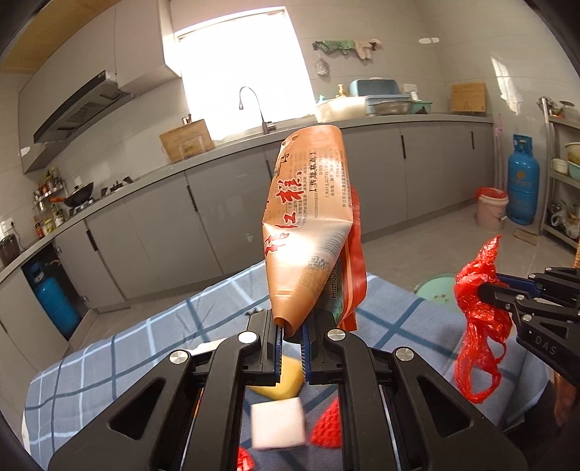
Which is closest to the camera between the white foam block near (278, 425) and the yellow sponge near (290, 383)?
the white foam block
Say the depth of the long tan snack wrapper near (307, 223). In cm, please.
I'd say 11.4 centimetres.
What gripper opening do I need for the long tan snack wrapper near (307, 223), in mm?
Just about 46 millimetres.
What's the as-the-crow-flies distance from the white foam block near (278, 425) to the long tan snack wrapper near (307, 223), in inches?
My estimate is 7.8 inches.
